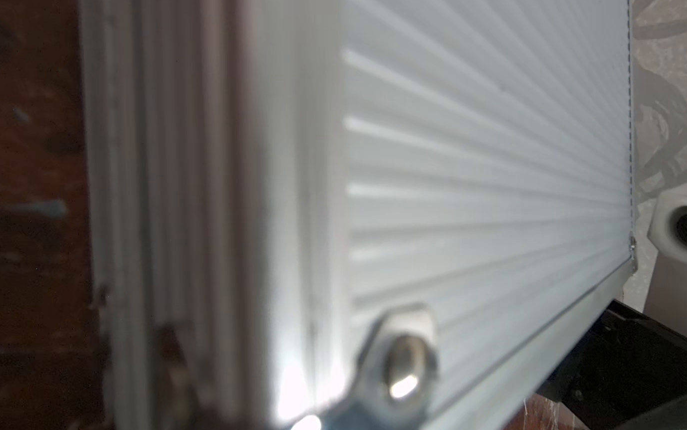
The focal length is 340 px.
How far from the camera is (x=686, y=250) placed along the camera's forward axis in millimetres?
143

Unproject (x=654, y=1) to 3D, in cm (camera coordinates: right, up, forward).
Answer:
(51.4, 33.0, 52.2)

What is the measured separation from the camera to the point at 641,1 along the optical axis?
0.53m

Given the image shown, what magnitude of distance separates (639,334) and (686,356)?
0.02m

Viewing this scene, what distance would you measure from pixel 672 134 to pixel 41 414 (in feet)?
2.53

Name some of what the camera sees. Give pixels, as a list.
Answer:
- handle rivet (406, 369)

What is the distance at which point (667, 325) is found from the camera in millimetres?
169

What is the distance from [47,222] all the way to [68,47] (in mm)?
30

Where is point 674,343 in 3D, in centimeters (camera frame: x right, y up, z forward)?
(16.3, -5.9, 14.7)

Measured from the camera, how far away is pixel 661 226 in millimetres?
152

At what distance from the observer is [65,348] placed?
6.5 centimetres

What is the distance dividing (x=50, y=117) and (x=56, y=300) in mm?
30

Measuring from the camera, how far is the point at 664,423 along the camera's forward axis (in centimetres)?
11.4

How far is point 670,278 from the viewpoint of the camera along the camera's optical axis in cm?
16.2

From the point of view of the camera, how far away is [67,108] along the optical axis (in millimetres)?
67
